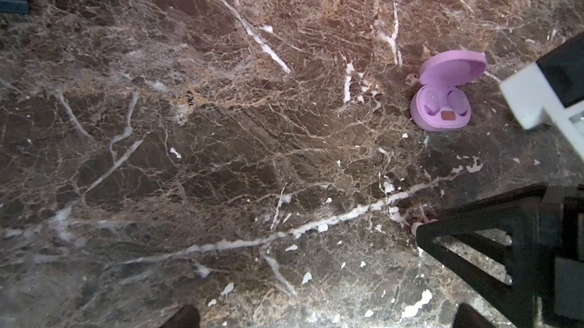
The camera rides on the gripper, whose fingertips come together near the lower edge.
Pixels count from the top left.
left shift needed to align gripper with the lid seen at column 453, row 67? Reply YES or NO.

NO

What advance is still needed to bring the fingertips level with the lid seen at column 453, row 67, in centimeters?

Close to 16.9 cm.

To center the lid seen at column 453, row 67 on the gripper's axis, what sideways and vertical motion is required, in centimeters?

Go 11.3 cm to the right and 6.2 cm up.

